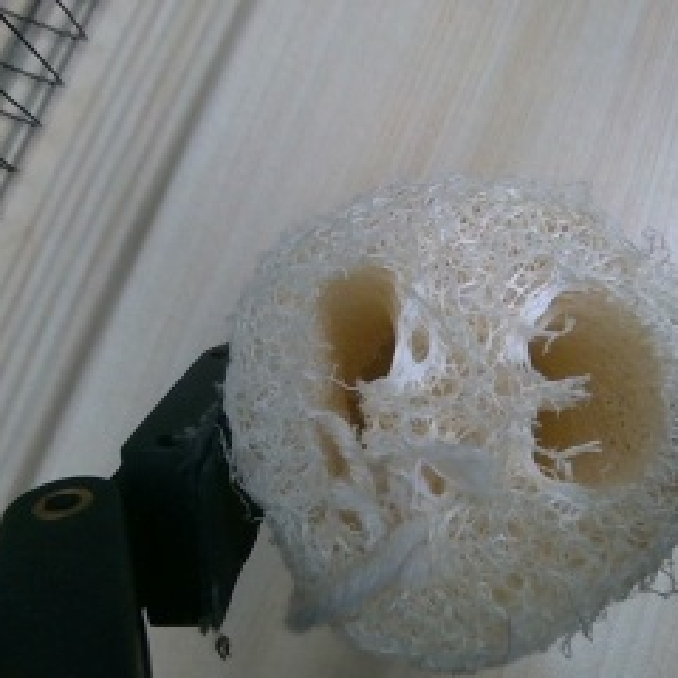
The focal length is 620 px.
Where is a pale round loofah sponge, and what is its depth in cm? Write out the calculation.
Location: (470, 413)
Opposite edges: (393, 186), (554, 639)
Size in the image = √((554 - 393)² + (639 - 186)²) = 481 px
Physical size ≈ 5.9 cm
Distance = focal length · physical size / size in the image = 620 · 5.9 / 481 = 7.6 cm
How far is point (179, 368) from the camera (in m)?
0.15
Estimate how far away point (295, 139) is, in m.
0.16
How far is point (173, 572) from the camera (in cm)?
7.0
